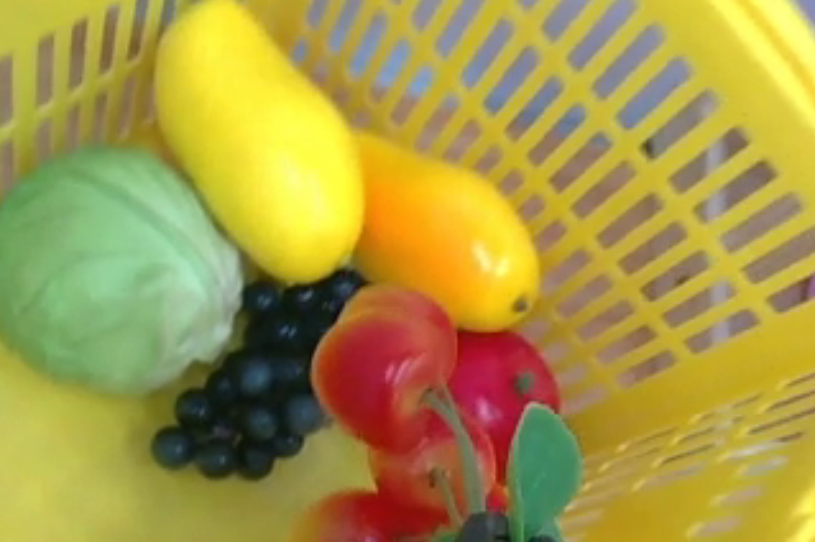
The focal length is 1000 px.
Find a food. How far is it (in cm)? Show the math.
Location: (108, 279)
Edge pixels: (31, 173), (177, 377)
Apparent size = sqrt((177 - 31)**2 + (377 - 173)**2) = 251 px
True size ~ 9.3 cm
Depth = focal length * true size / apparent size = 1000 * 9.3 / 251 = 37.1 cm
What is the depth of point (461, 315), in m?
0.430
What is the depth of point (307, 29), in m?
0.449
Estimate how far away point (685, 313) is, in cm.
46.9
